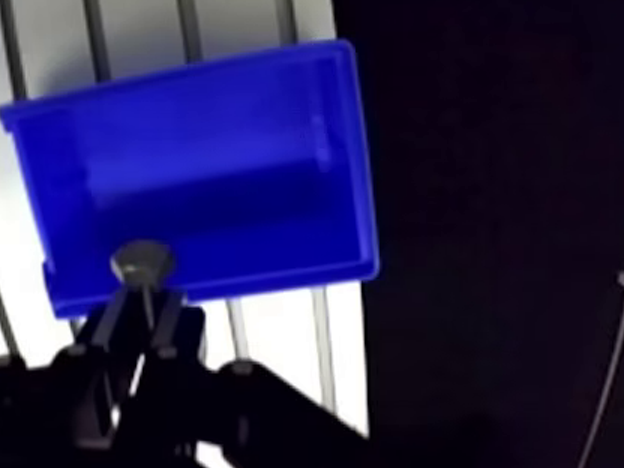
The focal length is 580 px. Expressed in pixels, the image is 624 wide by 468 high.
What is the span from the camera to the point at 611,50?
1.23 m

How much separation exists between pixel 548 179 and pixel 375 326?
1.845 feet

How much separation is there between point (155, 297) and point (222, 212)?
15.2 centimetres

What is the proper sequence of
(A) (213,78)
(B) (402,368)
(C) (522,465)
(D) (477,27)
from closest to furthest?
(A) (213,78) → (D) (477,27) → (B) (402,368) → (C) (522,465)

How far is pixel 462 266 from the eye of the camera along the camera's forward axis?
137.6 cm

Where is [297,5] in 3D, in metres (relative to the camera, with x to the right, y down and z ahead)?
(-0.006, -0.119, 0.282)

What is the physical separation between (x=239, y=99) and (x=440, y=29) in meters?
1.01

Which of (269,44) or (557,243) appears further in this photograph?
(557,243)

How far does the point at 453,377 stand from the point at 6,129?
55.92 inches

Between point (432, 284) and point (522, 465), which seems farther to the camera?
point (522, 465)

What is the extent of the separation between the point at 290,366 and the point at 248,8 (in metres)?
0.21

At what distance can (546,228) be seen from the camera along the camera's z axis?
137.4 centimetres

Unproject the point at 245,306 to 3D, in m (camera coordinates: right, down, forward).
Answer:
(-0.039, 0.042, 0.333)

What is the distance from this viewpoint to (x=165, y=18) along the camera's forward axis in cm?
27.8

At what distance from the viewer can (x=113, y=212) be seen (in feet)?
1.00

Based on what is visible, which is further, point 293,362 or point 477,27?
point 477,27

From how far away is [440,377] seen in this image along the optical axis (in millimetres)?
1486

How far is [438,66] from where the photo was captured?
120.1cm

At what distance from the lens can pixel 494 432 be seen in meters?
1.59

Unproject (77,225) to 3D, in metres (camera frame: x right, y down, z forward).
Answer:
(-0.126, -0.005, 0.291)

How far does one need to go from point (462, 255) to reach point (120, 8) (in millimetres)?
1199

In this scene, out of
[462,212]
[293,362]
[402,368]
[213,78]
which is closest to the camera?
[213,78]

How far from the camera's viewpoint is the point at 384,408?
4.896ft
